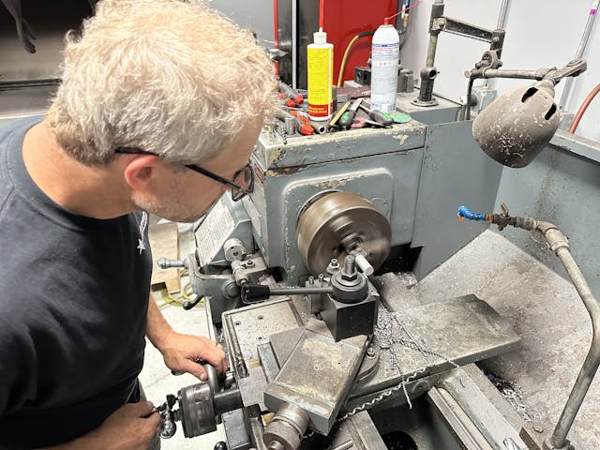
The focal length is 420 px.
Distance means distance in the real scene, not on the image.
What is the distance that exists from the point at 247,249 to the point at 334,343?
2.12ft

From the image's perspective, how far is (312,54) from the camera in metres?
1.12

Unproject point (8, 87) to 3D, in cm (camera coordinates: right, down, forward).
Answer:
(-178, -84, 256)

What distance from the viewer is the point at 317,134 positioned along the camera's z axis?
1118 mm

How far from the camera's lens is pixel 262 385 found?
0.82m

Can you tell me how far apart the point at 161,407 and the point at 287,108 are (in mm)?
900

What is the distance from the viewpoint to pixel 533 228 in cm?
83

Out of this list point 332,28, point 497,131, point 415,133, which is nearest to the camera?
point 497,131

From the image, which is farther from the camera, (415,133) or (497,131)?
(415,133)

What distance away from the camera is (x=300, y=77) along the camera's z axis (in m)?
1.93

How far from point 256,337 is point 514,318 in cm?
71

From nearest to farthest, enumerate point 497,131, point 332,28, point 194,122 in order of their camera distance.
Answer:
point 194,122
point 497,131
point 332,28

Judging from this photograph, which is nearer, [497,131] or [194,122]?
[194,122]

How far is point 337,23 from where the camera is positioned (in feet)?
6.77

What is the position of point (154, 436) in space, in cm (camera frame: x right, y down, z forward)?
(-31, 44, 88)

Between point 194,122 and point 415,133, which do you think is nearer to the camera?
point 194,122

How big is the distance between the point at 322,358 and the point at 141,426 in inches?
15.5

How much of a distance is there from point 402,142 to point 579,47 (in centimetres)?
74

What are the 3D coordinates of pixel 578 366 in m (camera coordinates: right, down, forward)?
(0.66, 0.33, 0.99)

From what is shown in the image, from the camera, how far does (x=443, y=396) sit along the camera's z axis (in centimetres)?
86

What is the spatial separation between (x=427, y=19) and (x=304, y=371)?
78.7 inches

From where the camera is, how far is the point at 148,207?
66cm

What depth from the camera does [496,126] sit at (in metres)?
0.68
